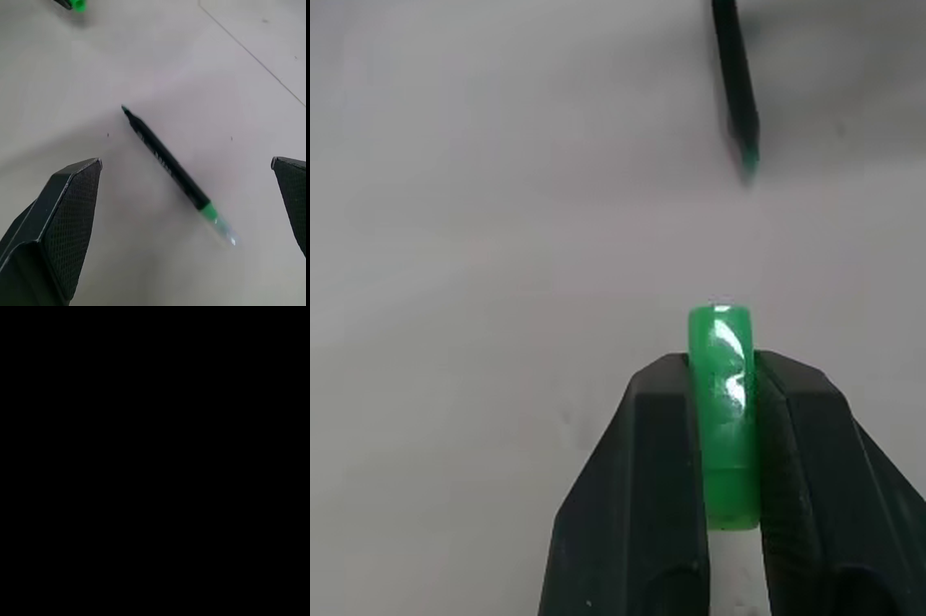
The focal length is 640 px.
Nearer to camera: the small green cap at pixel (722,412), or the spot at pixel (739,82)?
A: the small green cap at pixel (722,412)
B: the spot at pixel (739,82)
Answer: A
Need depth of the spot at pixel (853,520) from the camera.
A: 32 millimetres
B: 17 millimetres
C: 61 millimetres
D: 117 millimetres
Answer: C
What's the camera's distance to the spot at pixel (774,535)?
A: 208 millimetres
B: 124 millimetres
C: 74 millimetres
D: 44 millimetres
Answer: C
dist the small green cap at pixel (722,412) to the spot at pixel (808,500)?
A: 56 millimetres
B: 26 millimetres
Answer: B
Which object lies further away from the lens, the spot at pixel (808,500) or the spot at pixel (709,513)?
A: the spot at pixel (709,513)
B: the spot at pixel (808,500)
Answer: A
Where along the depth axis is the spot at pixel (797,445), counting from the camera?
A: 69 millimetres
B: 31 millimetres
C: 21 millimetres
D: 46 millimetres
Answer: A
distance camera the spot at pixel (903,493)
A: 65 millimetres
B: 37 millimetres
C: 114 millimetres
Answer: A
